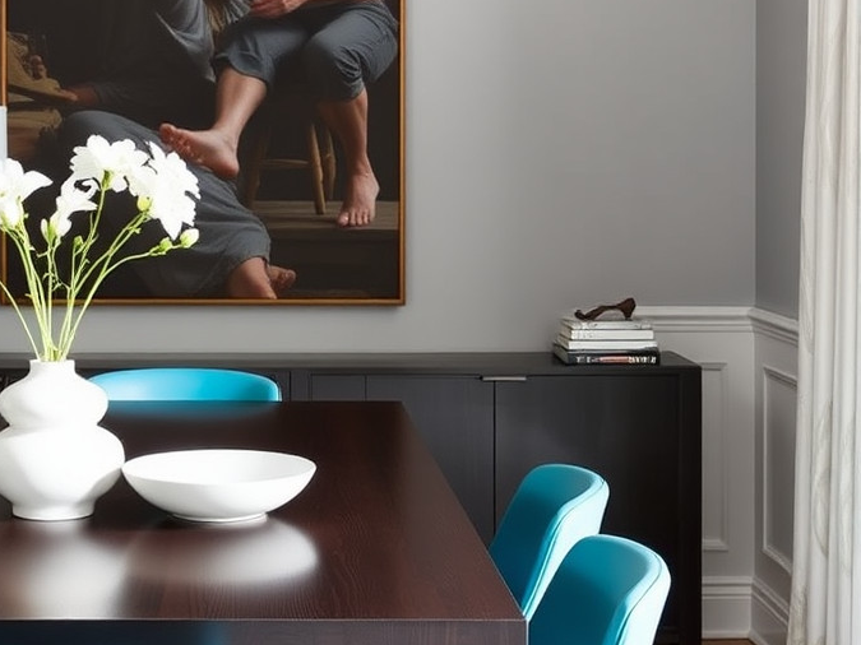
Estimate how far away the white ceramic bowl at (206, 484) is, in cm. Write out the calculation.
Opposite edges: (122, 473), (316, 473)
True span ≈ 27.9 cm
Span in the image = 316 - 122 = 194 px
Focal length ≈ 1710 px
Depth = focal length × true span / span in the image = 1710 × 27.9 / 194 = 245.9 cm
